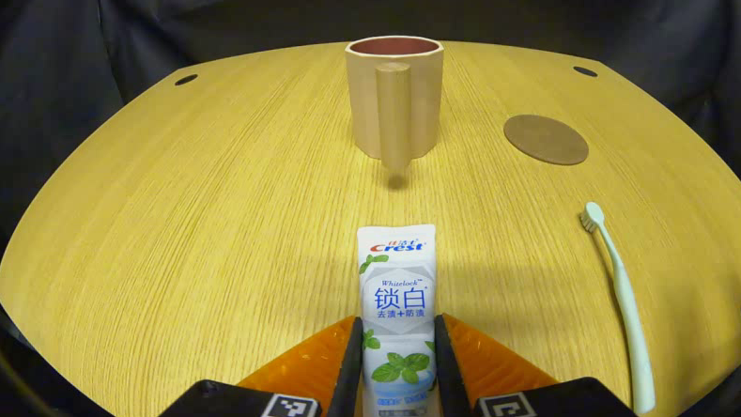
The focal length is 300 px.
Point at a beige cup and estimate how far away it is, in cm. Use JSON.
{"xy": [385, 116], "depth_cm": 19.5}
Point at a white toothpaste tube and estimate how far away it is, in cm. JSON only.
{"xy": [397, 250], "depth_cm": 14.2}
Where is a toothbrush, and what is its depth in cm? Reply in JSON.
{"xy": [594, 215], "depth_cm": 19.6}
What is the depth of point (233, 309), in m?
0.156
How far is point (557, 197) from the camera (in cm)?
22.7
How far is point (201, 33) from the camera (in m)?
0.469
